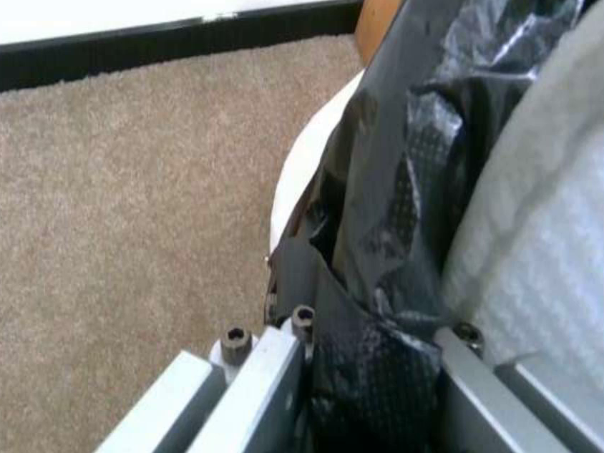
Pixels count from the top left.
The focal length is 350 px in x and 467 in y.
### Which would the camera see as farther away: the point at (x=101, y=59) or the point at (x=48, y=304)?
The point at (x=101, y=59).

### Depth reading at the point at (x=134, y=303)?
405 mm.

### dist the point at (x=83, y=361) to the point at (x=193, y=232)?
165 mm.

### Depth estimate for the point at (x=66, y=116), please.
469 mm.

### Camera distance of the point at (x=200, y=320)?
415 mm.

